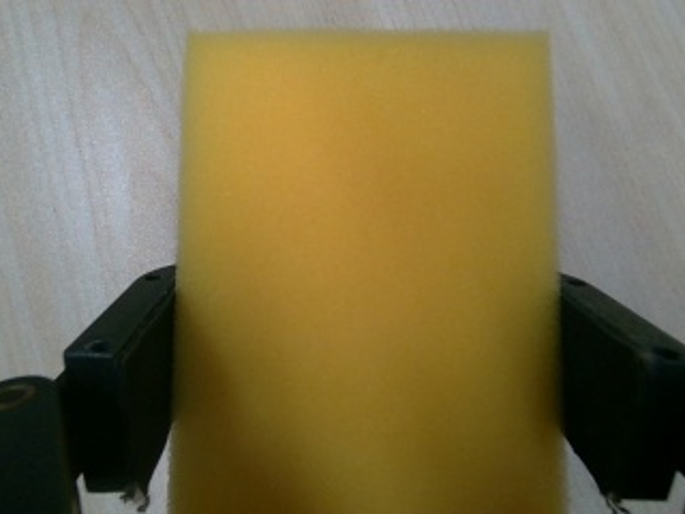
> In the actual world, pixel (148,198) is how far from the sponge at (371,266)?
6.5 centimetres.
> In the actual world, pixel (574,251) is how far from pixel (442,88)?
5.9 centimetres.
> In the actual world, pixel (409,178) is how far from pixel (495,127)?
1.8 centimetres.
> In the actual world, pixel (611,155) is how far from pixel (157,392)?
11.7 centimetres.
> distance camera pixel (611,155)
12.0 centimetres.
> I need to know which is nearer the camera, pixel (409,178) or pixel (148,198).
Pixel (409,178).
> Pixel (157,392) is how far from the camera?
7.4 centimetres.
